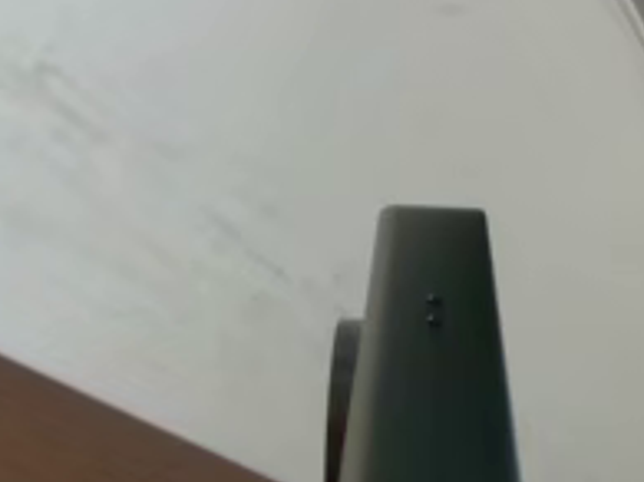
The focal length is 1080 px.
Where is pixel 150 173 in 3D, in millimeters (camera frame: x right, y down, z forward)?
(-76, -30, 492)

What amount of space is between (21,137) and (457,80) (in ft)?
0.621

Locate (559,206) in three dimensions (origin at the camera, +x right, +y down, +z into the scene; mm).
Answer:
(129, -19, 571)

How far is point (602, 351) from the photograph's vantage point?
70.9 centimetres

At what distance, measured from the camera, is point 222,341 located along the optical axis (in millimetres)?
606

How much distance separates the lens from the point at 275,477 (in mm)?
753

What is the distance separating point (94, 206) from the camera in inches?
19.70

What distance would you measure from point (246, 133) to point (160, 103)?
4.3 centimetres

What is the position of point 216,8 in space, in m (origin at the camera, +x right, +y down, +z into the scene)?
(-0.040, -0.091, 0.426)

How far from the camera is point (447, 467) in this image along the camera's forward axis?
0.280 feet

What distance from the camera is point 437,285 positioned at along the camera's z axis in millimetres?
108

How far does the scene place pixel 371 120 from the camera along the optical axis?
0.492 m

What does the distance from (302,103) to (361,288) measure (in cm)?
15.1

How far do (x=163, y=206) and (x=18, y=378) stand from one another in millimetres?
139

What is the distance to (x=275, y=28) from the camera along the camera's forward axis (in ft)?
1.444

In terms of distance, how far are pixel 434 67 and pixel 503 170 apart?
88 millimetres

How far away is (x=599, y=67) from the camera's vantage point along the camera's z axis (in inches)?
19.42

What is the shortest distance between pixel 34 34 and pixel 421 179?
7.84 inches
